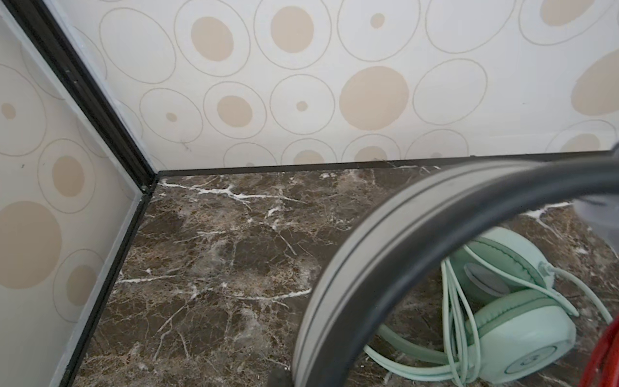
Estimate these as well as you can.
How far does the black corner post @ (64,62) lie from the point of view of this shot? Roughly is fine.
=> It's 0.45m away.
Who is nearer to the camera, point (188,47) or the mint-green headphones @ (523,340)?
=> I'd say the mint-green headphones @ (523,340).
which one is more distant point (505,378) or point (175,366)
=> Probably point (175,366).
